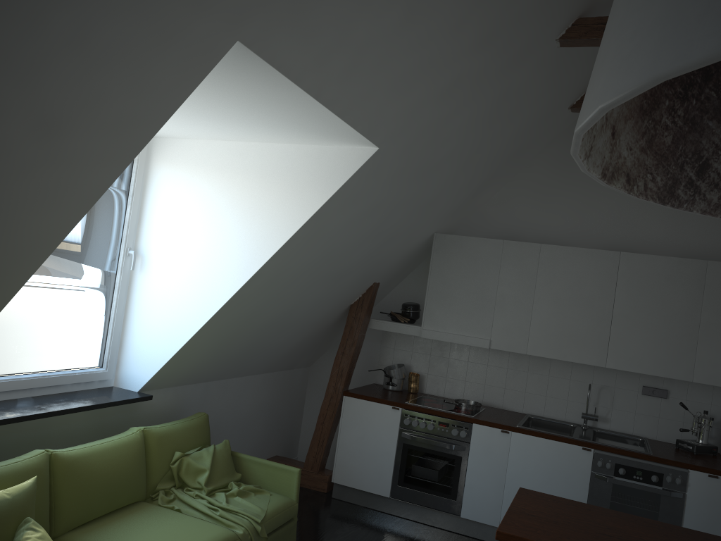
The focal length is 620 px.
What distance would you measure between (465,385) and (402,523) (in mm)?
1349

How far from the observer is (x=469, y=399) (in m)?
5.63

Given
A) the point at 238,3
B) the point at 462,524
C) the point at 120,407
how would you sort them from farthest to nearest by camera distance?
the point at 462,524
the point at 120,407
the point at 238,3

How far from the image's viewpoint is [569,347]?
4.92 meters

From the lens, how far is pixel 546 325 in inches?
197

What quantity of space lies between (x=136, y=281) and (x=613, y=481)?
357 cm

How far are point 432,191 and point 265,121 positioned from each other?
1693mm

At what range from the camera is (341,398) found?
17.9ft

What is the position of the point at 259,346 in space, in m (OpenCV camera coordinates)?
(-0.77, 0.58, 4.77)

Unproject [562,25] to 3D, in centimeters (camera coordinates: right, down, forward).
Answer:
(122, -148, 377)

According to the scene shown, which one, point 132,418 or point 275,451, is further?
point 275,451

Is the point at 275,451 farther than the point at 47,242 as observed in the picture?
Yes

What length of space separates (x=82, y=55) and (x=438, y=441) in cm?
399

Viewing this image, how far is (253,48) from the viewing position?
223 cm

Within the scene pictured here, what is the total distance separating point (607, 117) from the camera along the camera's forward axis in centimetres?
63

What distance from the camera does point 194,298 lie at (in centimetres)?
385

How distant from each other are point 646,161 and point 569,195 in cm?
500

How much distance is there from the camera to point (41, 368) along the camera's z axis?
22.8 m

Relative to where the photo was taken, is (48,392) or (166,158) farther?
(166,158)

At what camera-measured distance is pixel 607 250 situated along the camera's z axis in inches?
192

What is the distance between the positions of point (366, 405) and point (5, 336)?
20.9m

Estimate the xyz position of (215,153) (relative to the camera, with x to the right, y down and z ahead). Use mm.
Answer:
(-903, -728, 3877)

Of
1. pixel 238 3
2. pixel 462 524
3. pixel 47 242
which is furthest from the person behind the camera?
pixel 462 524
